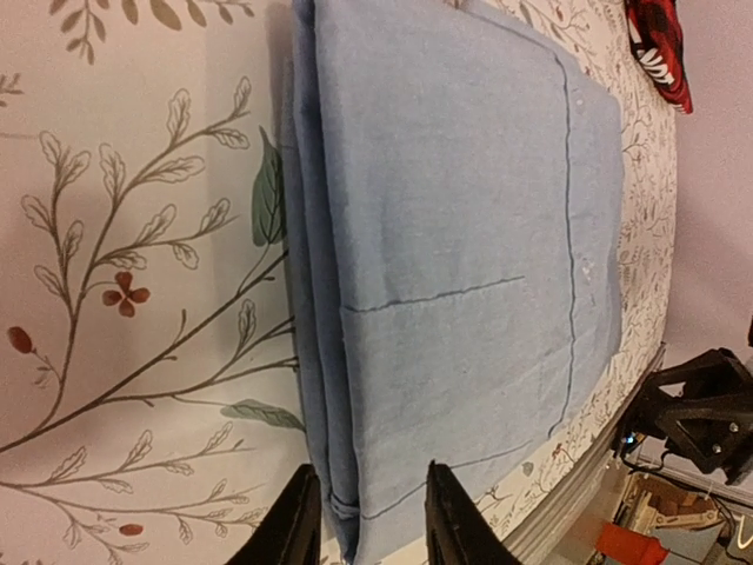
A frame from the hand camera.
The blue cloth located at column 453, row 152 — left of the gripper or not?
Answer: No
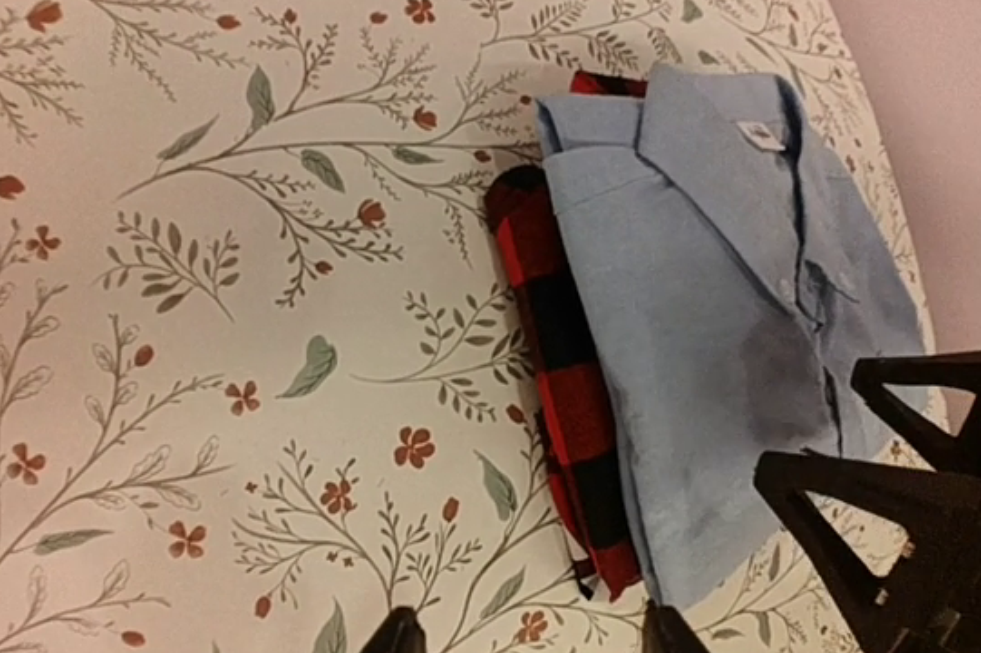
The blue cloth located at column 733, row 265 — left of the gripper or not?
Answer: No
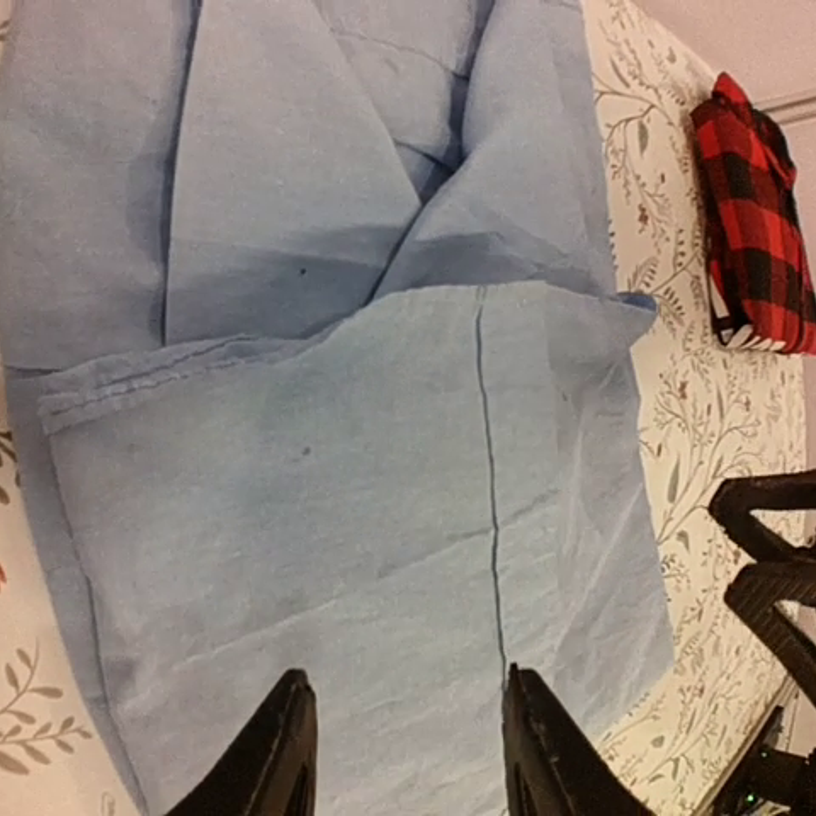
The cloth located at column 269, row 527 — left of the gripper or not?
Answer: Yes
